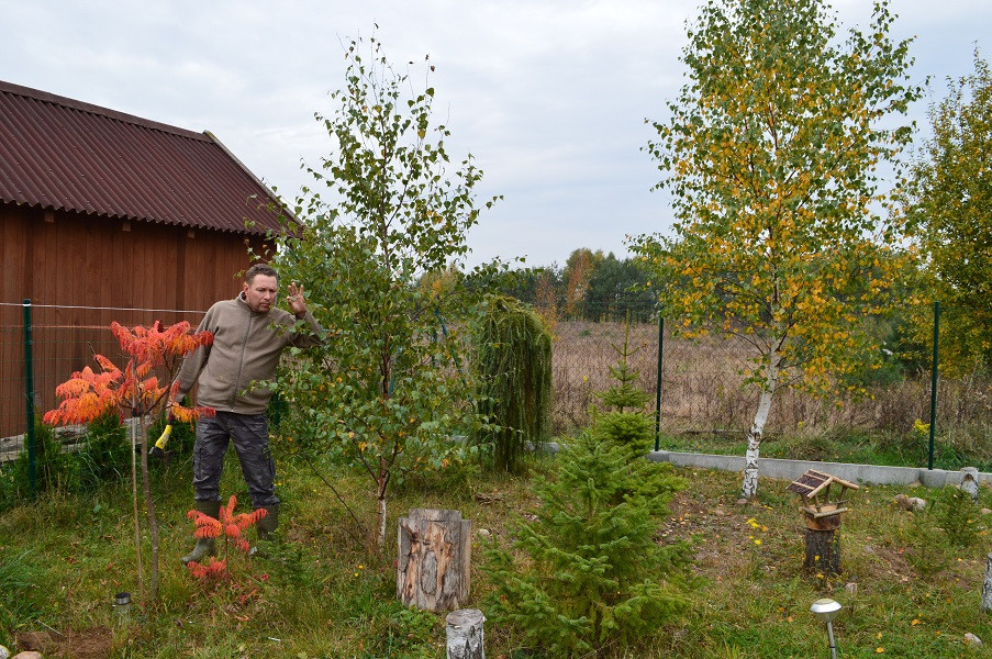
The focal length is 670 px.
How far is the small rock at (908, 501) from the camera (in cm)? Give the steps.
Opposite edges: (893, 499), (926, 506)
Actual size ≈ 33.9 cm
Size in pixels = √((926 − 893)² + (506 − 499)²) = 34 px
Distance from the camera = focal length × actual size / size in pixels = 670 × 33.9 / 34 = 668.0 cm
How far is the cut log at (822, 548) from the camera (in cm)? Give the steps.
Opposite edges: (823, 529), (823, 573)
Actual size ≈ 32.1 cm
Size in pixels = 573 − 529 = 44 px
Distance from the camera = focal length × actual size / size in pixels = 670 × 32.1 / 44 = 488.8 cm
